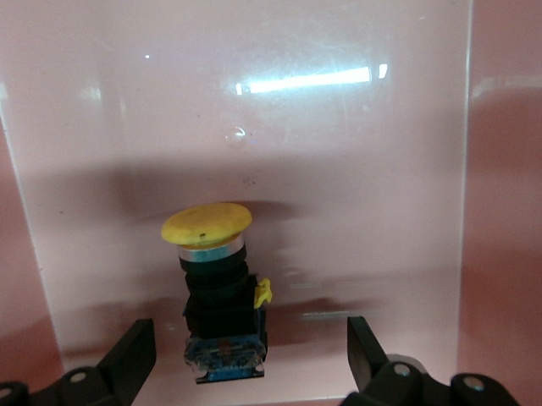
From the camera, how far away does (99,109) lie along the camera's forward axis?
5.94 inches

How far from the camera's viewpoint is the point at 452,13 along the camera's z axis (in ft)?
0.467

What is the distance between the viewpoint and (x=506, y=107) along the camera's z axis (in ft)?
0.426

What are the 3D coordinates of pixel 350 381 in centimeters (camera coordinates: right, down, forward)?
(4.4, 10.0, 18.3)

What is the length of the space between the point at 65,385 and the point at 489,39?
0.201 meters

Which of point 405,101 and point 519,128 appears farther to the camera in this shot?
point 405,101

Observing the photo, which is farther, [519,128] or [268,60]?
[268,60]

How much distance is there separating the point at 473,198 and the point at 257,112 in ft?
0.359

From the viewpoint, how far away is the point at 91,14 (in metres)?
0.142

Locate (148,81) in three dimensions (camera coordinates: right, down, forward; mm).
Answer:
(-57, -56, 148)

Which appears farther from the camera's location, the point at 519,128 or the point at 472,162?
the point at 472,162

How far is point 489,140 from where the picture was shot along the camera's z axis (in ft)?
0.461

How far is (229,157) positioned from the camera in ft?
0.512

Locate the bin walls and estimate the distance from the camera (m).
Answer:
[500, 211], 0.138 m

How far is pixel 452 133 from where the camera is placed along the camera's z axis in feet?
0.503

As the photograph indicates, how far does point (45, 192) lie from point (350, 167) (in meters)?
0.149

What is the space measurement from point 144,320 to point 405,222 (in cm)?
13.2

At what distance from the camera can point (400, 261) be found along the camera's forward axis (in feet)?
0.550
